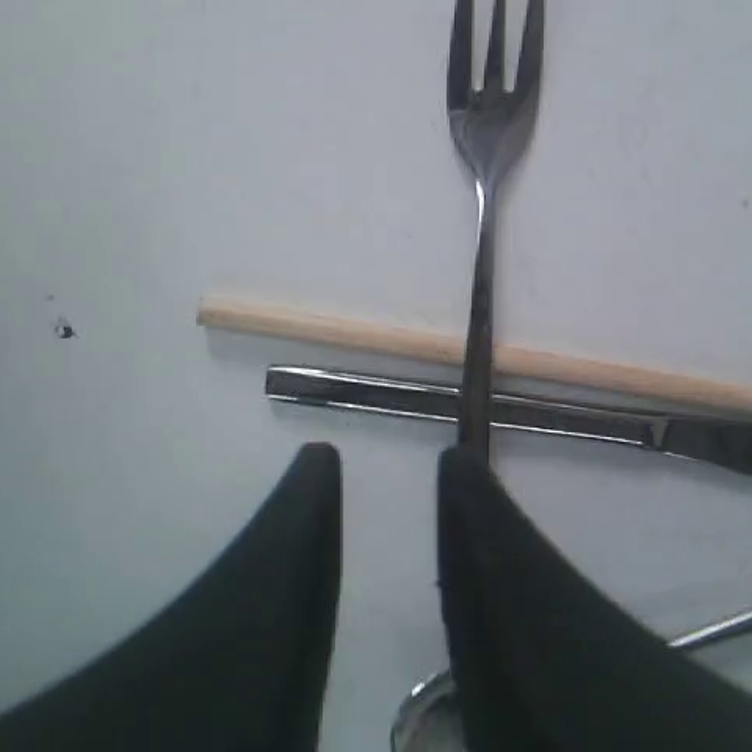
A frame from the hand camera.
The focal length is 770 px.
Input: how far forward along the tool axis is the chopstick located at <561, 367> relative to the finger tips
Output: 104 millimeters
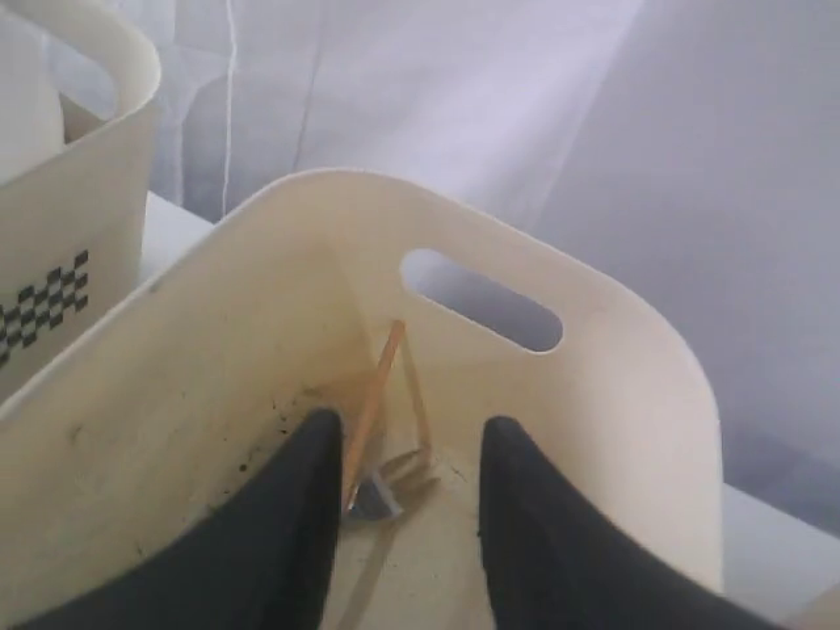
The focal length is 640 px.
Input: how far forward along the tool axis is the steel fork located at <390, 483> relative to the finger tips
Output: 184 millimeters
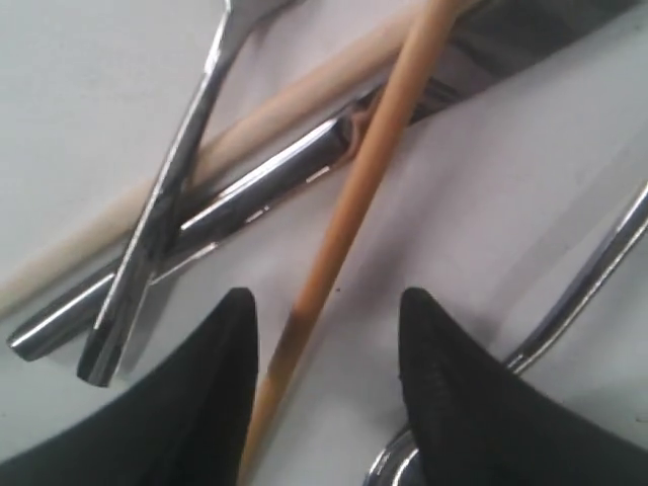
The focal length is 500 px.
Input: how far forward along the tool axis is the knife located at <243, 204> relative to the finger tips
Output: 24 millimeters
